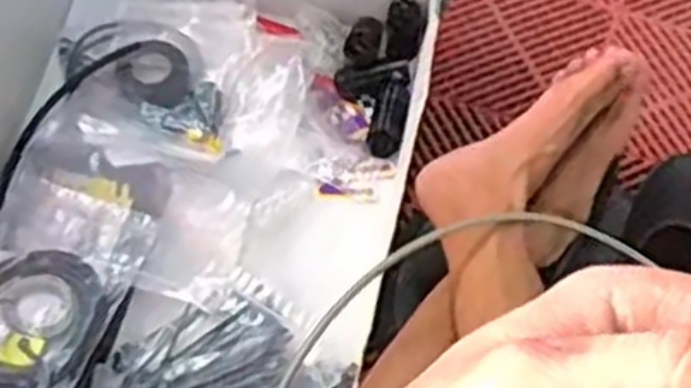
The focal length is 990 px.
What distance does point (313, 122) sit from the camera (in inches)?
44.00

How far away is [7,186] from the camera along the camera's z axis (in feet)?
3.50

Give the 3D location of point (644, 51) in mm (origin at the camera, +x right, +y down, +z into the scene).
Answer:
(360, -171, 1202)

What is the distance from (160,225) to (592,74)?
463 mm

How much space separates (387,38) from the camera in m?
1.14

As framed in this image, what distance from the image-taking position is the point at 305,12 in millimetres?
1157

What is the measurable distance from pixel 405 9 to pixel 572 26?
0.22 meters

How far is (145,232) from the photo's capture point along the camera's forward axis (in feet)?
3.39

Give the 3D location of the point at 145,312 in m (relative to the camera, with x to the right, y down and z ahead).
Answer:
(-0.204, 0.120, 1.008)

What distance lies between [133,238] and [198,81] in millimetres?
209

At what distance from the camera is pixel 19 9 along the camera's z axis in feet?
3.50

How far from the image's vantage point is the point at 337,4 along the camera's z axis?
1.15 meters

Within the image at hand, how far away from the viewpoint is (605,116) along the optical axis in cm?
93.0

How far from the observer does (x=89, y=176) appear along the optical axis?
3.497ft

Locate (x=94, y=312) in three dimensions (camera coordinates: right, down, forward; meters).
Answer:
(-0.250, 0.118, 0.986)
